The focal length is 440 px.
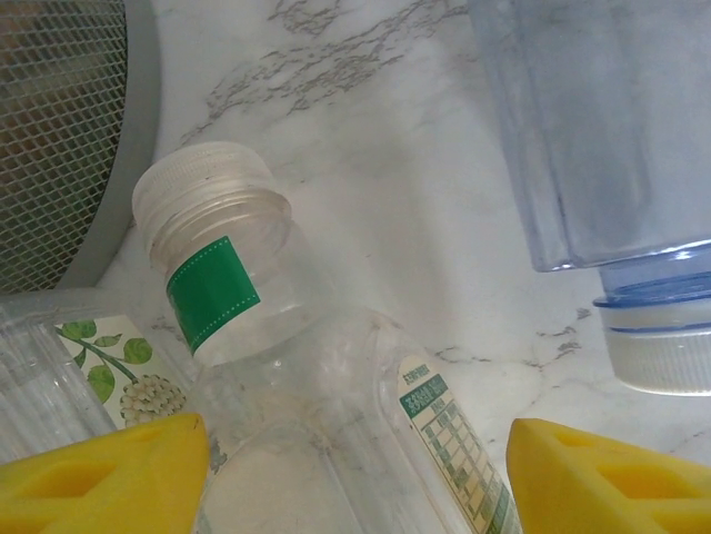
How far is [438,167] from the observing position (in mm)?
133

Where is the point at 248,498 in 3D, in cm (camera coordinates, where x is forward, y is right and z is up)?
(14.3, -3.5, -7.5)

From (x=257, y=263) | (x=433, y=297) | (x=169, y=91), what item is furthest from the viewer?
(x=169, y=91)

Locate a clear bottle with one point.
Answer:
(278, 378)

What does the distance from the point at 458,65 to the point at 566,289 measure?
7.4cm

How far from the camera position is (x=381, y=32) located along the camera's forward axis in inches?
5.41

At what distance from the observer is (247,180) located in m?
0.117

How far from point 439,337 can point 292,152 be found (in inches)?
2.95

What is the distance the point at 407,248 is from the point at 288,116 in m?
0.059

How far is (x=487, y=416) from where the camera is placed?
0.128 metres

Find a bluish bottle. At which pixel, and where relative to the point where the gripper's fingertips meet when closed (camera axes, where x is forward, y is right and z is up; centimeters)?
[600,145], offset (3.0, 6.9, 7.2)

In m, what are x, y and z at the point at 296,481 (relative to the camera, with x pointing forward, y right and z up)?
(0.140, -0.019, -0.068)

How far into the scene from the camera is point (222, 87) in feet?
0.488

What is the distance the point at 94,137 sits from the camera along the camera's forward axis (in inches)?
5.05

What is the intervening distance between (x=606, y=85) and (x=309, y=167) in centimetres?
9.0

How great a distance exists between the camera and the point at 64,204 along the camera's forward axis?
0.411ft

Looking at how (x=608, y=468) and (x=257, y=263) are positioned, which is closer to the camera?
(x=608, y=468)

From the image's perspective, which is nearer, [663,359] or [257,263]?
[663,359]

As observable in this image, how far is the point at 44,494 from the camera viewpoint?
6.7cm
